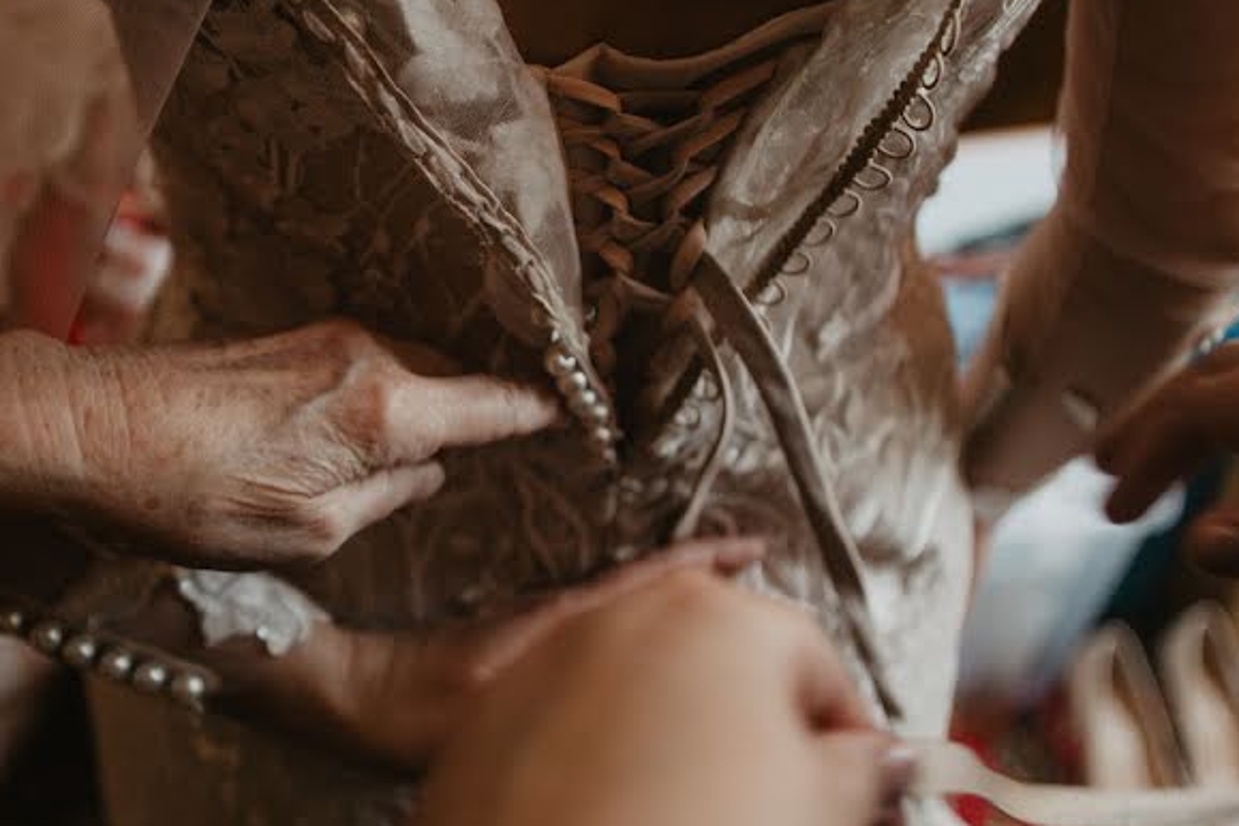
> Would you say the shoe @ x=1225, y=732 lies more than 700 mm from where the camera is?
Yes
> what is distance of point x=503, y=135 to the camera
Use mm.
677
> Which of these is closer to the viewer: point x=792, y=801 or point x=713, y=159?
point x=792, y=801
> The corset lacing — depth, in mm?
730
> What's the depth to point x=698, y=687, in mm?
620
> How much is the distance from the corset lacing @ x=690, y=289 to the shoe @ x=1225, y=732, in mm?
1076
